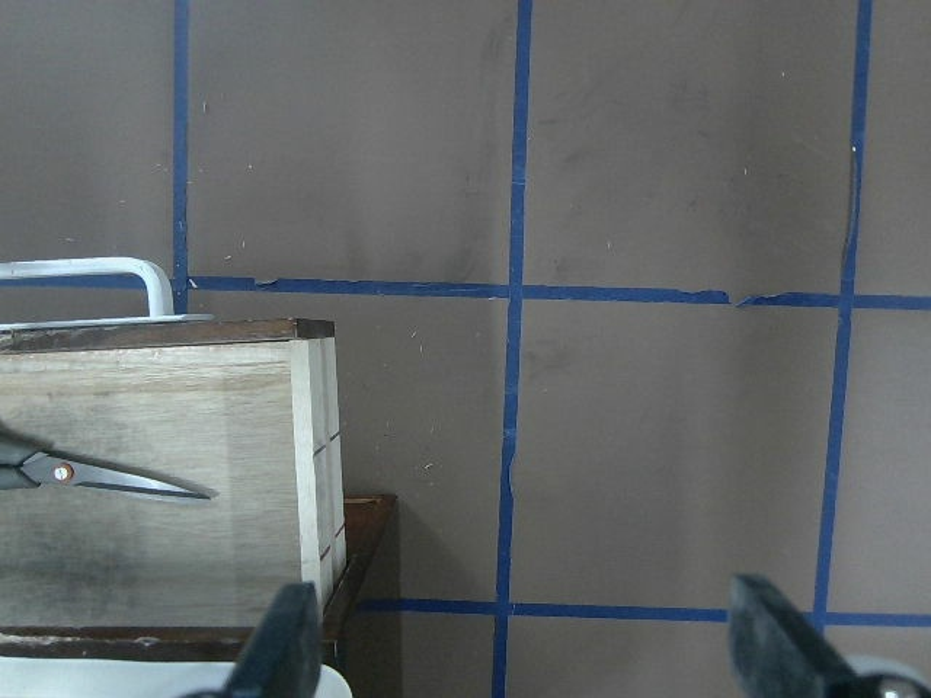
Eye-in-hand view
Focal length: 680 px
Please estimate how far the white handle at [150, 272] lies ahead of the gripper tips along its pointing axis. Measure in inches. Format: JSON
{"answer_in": 13.3}
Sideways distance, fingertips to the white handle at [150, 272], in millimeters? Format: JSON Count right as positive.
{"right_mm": -247}
